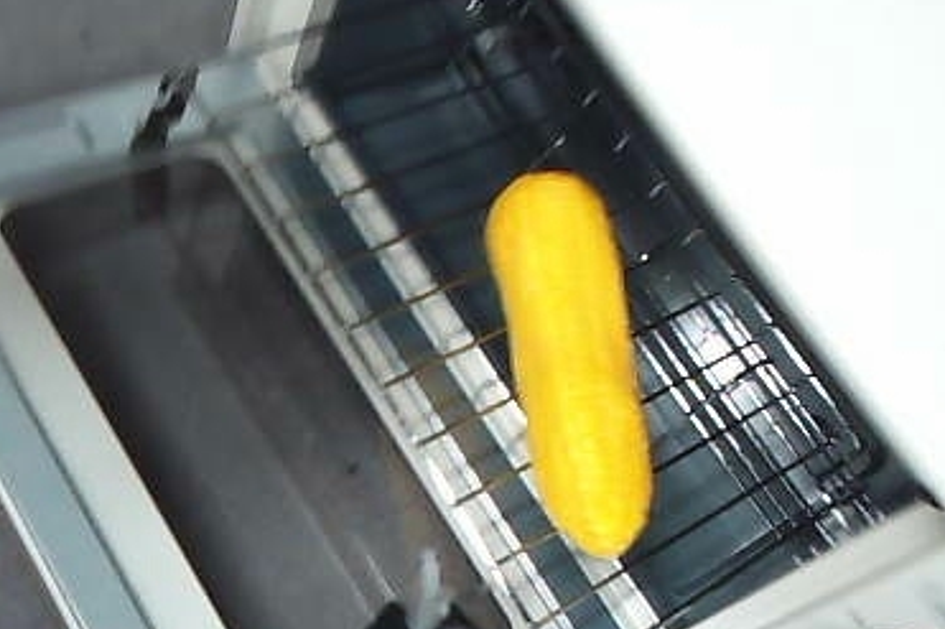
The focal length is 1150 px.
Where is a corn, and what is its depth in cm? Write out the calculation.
Position in the image: (571, 360)
Opposite edges: (538, 174), (614, 556)
Size in pixels = sqrt((614 - 538)**2 + (556 - 174)**2) = 389 px
Physical size ~ 12.9 cm
Distance = focal length * physical size / size in pixels = 1150 * 12.9 / 389 = 38.1 cm
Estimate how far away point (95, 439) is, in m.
0.392
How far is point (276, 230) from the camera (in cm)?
47.8
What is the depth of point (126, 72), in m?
0.494
